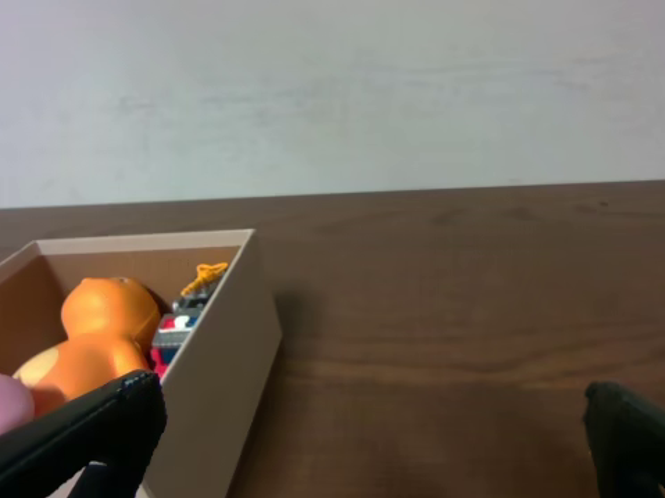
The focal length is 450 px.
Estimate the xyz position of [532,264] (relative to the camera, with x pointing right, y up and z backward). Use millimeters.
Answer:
(193, -15, -420)

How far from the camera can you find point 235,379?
0.292 metres

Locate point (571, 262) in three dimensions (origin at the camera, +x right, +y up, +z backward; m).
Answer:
(0.229, -0.013, -0.412)

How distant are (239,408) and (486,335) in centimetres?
19.2

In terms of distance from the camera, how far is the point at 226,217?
2.043 ft

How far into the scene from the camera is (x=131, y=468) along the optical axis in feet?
0.293

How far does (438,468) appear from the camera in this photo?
0.854 feet

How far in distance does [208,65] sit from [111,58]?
0.430ft

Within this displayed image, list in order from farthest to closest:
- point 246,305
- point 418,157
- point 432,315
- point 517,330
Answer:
1. point 418,157
2. point 432,315
3. point 517,330
4. point 246,305

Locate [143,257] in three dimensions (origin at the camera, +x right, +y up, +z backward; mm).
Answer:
(-146, -6, -363)

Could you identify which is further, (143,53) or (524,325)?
(143,53)

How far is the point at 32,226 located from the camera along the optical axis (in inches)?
27.11

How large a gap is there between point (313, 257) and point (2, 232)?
491 millimetres

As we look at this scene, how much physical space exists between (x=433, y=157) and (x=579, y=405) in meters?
0.381

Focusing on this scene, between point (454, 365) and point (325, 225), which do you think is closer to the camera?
point (454, 365)

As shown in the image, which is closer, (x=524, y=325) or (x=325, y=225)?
(x=524, y=325)

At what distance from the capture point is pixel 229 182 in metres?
0.664

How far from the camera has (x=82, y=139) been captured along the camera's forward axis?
26.57 inches

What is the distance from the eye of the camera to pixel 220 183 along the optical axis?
66.8cm

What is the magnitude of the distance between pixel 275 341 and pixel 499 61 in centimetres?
40.7

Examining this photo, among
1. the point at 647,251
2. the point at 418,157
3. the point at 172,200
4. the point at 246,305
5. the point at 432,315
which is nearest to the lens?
the point at 246,305

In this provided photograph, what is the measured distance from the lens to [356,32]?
0.528 meters

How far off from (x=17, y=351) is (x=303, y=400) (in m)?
0.211
